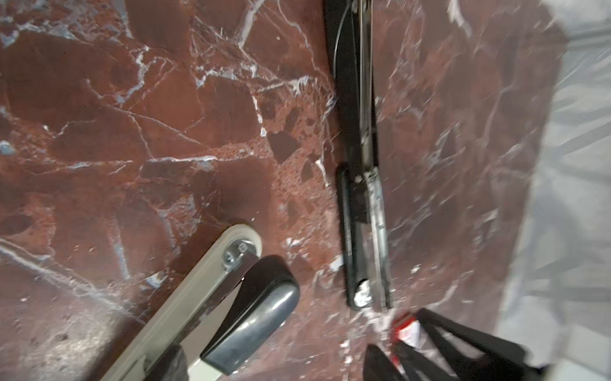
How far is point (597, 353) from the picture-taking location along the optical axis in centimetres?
16.8

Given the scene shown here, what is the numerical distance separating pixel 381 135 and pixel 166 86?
8.27 inches

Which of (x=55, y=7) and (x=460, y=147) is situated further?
(x=460, y=147)

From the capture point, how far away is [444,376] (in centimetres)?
22.5

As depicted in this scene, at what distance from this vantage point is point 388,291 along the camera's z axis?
30.0cm

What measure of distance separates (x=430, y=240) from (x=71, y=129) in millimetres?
408

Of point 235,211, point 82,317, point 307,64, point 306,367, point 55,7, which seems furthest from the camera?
point 306,367

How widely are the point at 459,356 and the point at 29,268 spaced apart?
330 millimetres

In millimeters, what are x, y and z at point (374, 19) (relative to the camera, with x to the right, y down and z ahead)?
(60, -142, 269)

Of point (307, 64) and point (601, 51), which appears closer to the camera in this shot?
point (307, 64)

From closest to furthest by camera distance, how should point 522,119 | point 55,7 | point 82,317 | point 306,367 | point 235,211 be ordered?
point 55,7 → point 82,317 → point 235,211 → point 306,367 → point 522,119

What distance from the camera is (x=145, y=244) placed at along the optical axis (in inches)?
6.69

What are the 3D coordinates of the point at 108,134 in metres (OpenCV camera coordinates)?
(-0.109, -0.029, 0.148)

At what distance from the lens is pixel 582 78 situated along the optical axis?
2.136 feet

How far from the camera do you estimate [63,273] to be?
14.4 centimetres

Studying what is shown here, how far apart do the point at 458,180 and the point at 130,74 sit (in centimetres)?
42.0

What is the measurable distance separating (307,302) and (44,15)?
264mm

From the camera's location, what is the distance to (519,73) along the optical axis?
50.5cm

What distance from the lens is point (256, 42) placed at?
19.7cm

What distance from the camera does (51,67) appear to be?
0.422 ft

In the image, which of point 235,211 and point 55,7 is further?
point 235,211

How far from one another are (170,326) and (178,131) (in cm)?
12.0

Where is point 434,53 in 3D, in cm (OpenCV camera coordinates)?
(13.9, -14.1, 33.9)
